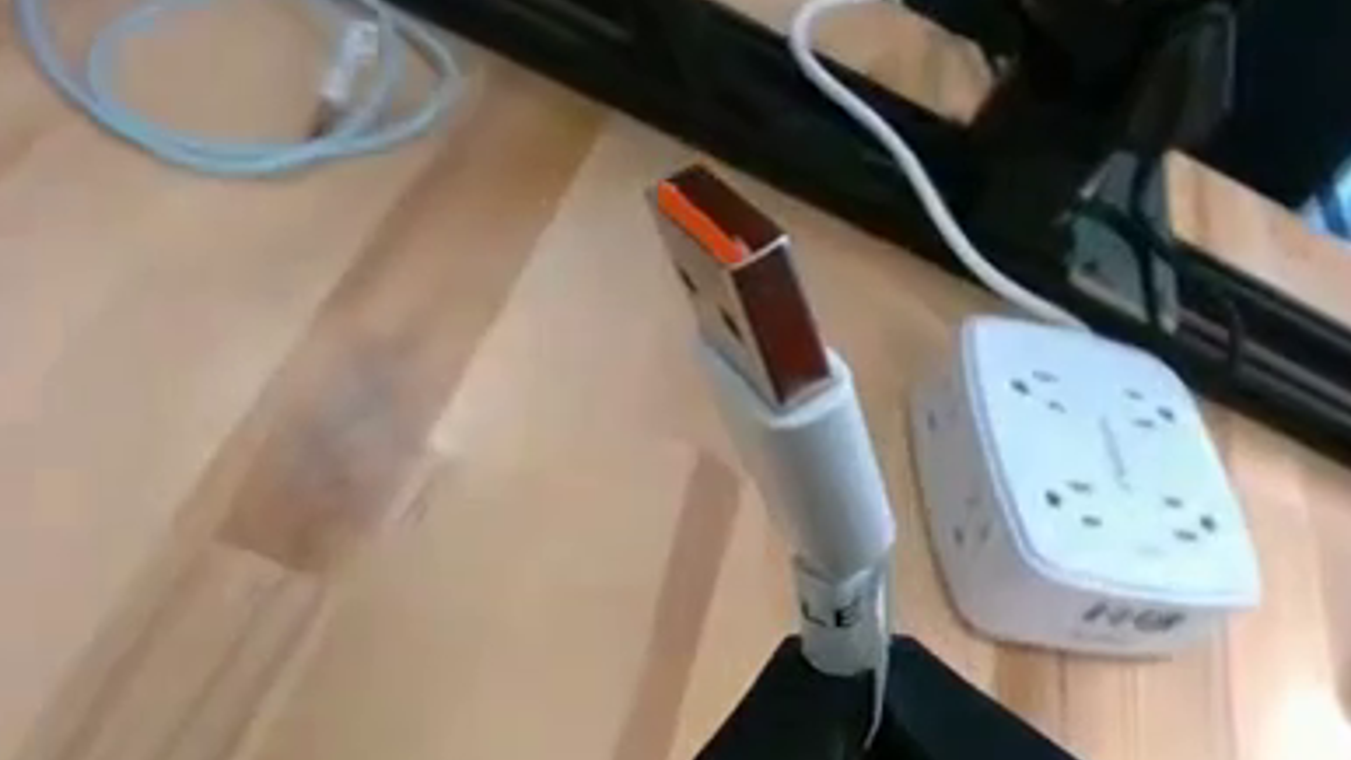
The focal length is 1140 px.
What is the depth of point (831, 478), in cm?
9.0
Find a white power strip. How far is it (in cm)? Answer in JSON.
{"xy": [1093, 495], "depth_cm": 35.8}
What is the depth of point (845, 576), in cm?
9.5
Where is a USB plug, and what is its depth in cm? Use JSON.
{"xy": [778, 365], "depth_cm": 8.6}
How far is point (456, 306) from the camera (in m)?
0.357
